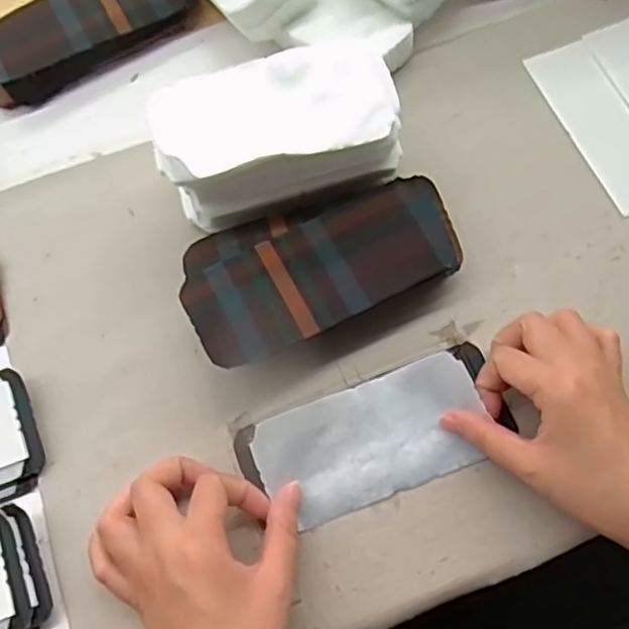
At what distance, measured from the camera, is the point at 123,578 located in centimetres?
33.7

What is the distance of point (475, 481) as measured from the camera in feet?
1.23

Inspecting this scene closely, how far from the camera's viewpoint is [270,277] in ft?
1.26

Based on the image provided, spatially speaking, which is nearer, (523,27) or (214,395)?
(214,395)

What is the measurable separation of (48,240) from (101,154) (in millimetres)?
79

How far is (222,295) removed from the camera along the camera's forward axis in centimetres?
38.2

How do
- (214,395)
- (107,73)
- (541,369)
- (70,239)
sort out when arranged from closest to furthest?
(541,369) → (214,395) → (70,239) → (107,73)

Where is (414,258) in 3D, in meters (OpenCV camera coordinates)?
(0.064, -0.036, 0.391)

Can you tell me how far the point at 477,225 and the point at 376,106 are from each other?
112 mm

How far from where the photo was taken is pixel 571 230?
16.75 inches

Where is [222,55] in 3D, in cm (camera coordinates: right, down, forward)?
(-7.5, -20.9, 49.8)

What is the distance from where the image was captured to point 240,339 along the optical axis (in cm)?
37.2

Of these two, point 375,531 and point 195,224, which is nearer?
point 375,531

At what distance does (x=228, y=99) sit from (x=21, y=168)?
0.622 feet

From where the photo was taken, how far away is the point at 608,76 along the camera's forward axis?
1.530 feet

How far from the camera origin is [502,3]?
49.6 cm

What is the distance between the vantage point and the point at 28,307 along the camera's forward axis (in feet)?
1.40

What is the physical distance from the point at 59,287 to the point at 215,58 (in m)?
0.22

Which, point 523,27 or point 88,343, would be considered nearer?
point 88,343

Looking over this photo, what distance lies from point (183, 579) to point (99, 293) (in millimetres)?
209

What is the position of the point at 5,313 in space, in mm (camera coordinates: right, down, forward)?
(-213, 0, 424)

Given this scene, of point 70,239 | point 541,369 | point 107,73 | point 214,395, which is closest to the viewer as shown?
point 541,369

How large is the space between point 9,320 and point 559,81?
1.434 ft
